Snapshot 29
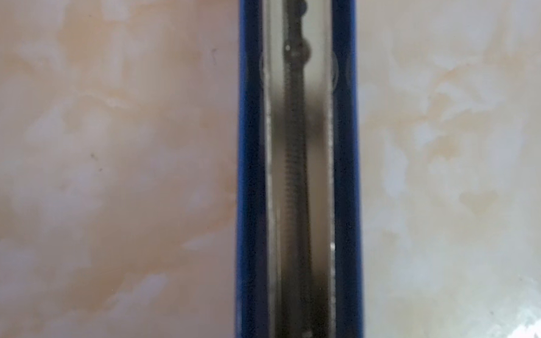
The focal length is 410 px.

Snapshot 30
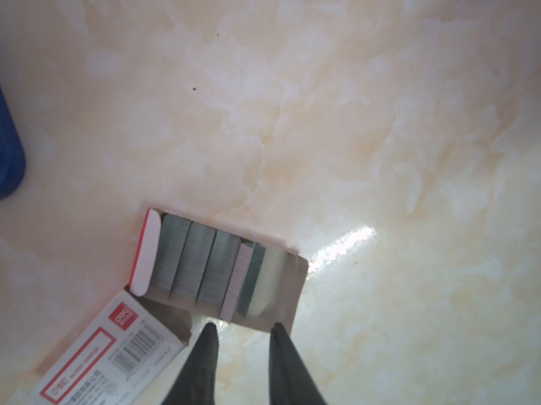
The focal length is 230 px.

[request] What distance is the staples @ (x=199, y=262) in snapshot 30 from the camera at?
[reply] Its depth is about 10.9 centimeters.
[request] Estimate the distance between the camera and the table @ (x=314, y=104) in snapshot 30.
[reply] 12.1 centimeters.
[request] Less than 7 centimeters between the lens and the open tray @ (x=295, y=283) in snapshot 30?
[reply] no
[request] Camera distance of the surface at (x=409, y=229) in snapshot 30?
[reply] It's 13.8 centimeters away.
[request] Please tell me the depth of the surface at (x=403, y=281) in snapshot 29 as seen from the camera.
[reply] I'd say 11.9 centimeters.
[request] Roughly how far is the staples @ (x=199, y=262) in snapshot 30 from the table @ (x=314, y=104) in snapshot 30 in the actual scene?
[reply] They're about 9.3 centimeters apart.
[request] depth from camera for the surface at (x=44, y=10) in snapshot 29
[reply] The surface at (x=44, y=10) in snapshot 29 sits about 11.6 centimeters away.
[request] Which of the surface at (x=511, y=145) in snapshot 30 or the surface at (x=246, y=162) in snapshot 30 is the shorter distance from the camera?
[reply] Going with the surface at (x=246, y=162) in snapshot 30.
